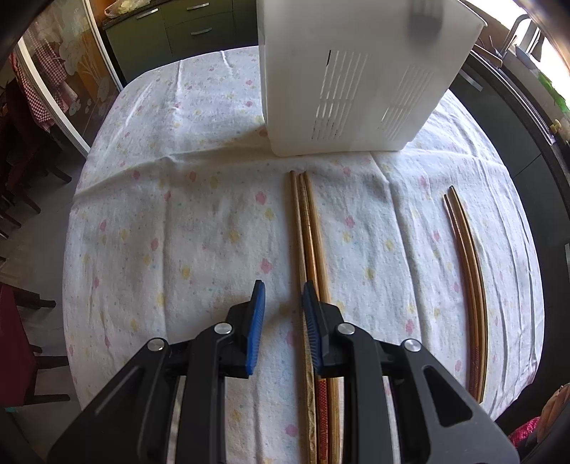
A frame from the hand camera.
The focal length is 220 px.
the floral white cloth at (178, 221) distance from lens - 0.15 m.
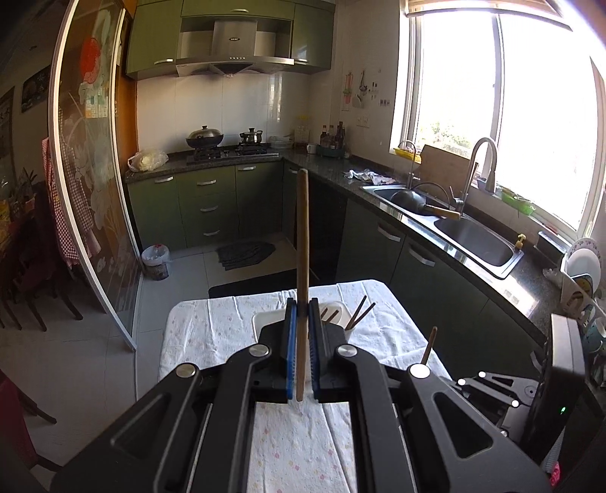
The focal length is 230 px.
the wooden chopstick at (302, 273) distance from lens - 0.11 m.
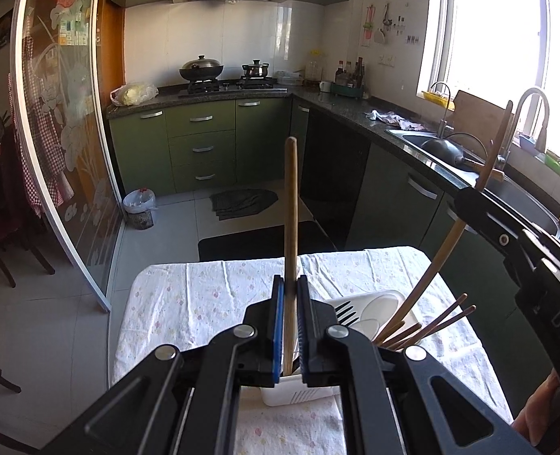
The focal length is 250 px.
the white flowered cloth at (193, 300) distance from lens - 0.38 m.
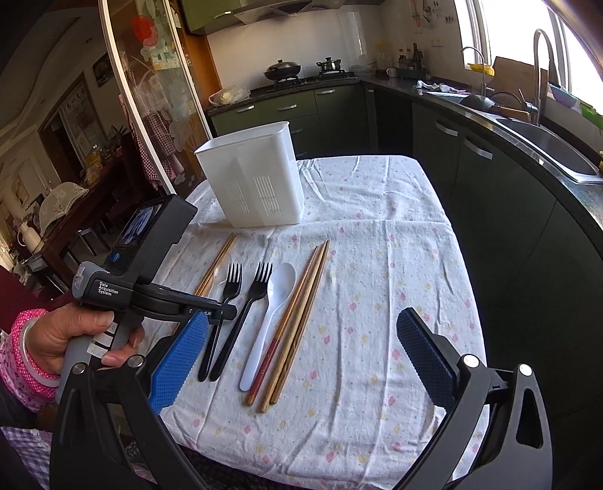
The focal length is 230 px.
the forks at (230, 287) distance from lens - 0.31 m.
